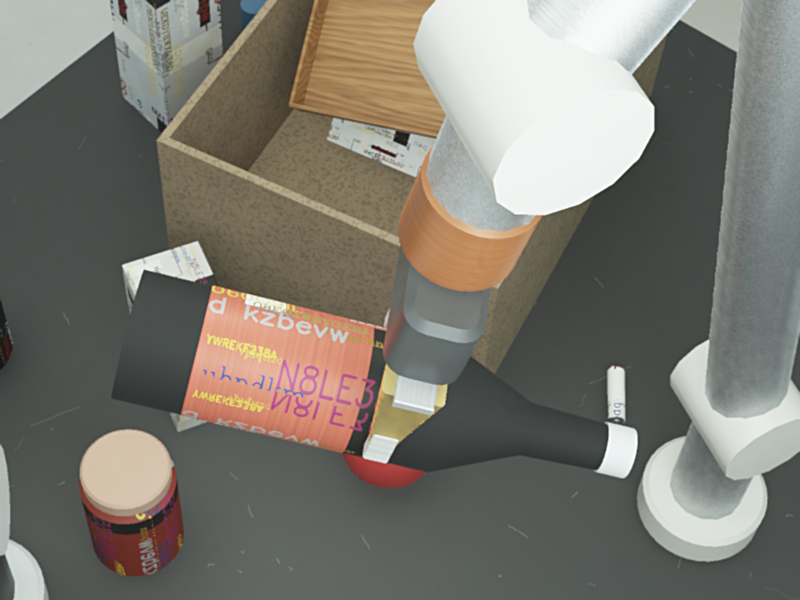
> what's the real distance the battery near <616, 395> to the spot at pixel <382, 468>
About 0.22 m
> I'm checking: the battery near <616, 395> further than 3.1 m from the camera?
No
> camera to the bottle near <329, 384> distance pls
About 0.88 m
